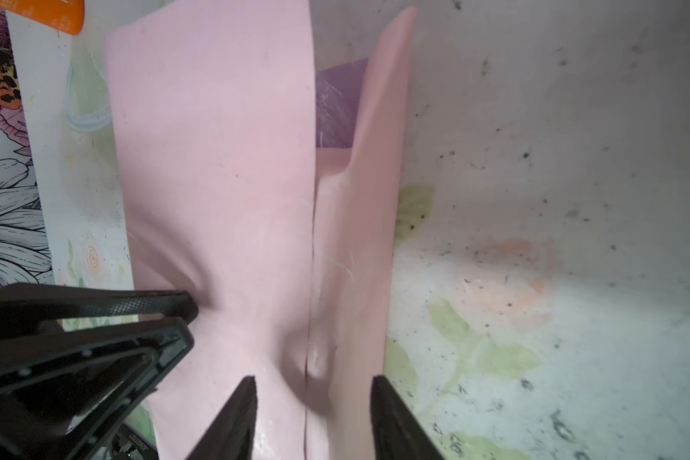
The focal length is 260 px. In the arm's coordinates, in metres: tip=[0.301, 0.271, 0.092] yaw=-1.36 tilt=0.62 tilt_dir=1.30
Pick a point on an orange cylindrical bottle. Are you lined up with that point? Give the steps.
Orange cylindrical bottle: at (59, 12)
Where the gripper would land if it went straight down: (310, 391)
Error right in the picture ≈ -0.341 m
Error up in the picture ≈ 0.237 m
Picture right, in the arm's axes = (cos(yaw), sin(yaw)) = (cos(-1.36), sin(-1.36)) = (0.209, -0.978)
Picture up, in the arm's axes = (-sin(yaw), cos(yaw)) = (0.978, 0.209)
Move = error right * picture right + error up * picture up = -0.341 * (0.209, -0.978) + 0.237 * (0.978, 0.209) = (0.161, 0.383) m
Goal = tip + move = (0.301, 0.271) + (0.161, 0.383) = (0.462, 0.654) m
Distance to move = sqrt(0.161^2 + 0.383^2) = 0.415 m
Lined up (within 0.02 m)? 0.415 >= 0.02, so no
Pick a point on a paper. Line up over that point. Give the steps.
Paper: at (216, 155)
Where the gripper would land if it went straight down: (310, 391)
Error right in the picture ≈ -0.041 m
Error up in the picture ≈ 0.079 m
Picture right, in the arm's axes = (cos(yaw), sin(yaw)) = (cos(-1.36), sin(-1.36)) = (0.209, -0.978)
Picture up, in the arm's axes = (-sin(yaw), cos(yaw)) = (0.978, 0.209)
Move = error right * picture right + error up * picture up = -0.041 * (0.209, -0.978) + 0.079 * (0.978, 0.209) = (0.069, 0.057) m
Goal = tip + move = (0.301, 0.271) + (0.069, 0.057) = (0.370, 0.328) m
Distance to move = sqrt(0.069^2 + 0.057^2) = 0.089 m
Lined up already (within 0.02 m)? 0.089 >= 0.02, so no
